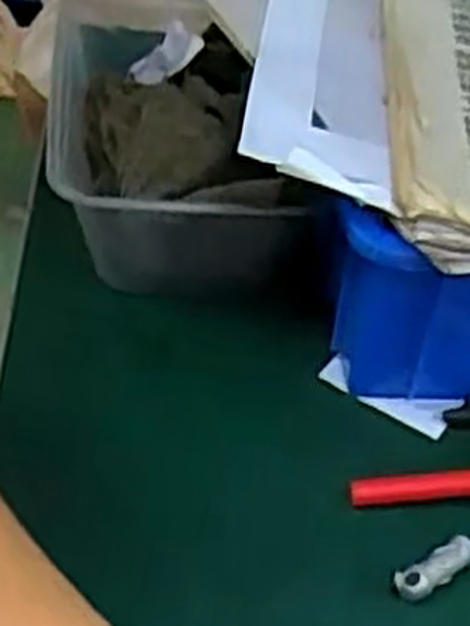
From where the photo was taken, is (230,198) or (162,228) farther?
(162,228)

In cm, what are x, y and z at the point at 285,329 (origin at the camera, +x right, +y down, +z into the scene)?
(2.1, 0.7, 44.8)

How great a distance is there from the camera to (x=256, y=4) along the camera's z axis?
0.45 metres

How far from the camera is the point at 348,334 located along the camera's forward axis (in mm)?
429

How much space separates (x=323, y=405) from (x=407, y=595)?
9.1 centimetres

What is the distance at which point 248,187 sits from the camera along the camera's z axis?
0.41m

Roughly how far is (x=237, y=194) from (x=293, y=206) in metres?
0.02

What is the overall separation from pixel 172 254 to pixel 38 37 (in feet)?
1.61

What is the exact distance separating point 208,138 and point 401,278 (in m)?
0.10

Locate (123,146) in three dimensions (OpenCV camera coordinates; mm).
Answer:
(-45, -68, 465)

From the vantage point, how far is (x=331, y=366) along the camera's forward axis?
0.44 metres

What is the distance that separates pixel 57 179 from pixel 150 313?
0.07m

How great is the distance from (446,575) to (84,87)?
268mm

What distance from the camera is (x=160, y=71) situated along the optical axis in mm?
507

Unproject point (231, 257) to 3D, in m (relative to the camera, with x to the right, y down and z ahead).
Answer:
(-0.001, -0.023, 0.453)

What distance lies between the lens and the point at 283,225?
438 mm

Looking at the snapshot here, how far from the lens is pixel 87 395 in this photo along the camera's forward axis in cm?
43.4

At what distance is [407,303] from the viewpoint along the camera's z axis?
406 mm

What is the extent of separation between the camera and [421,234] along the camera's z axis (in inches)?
13.91
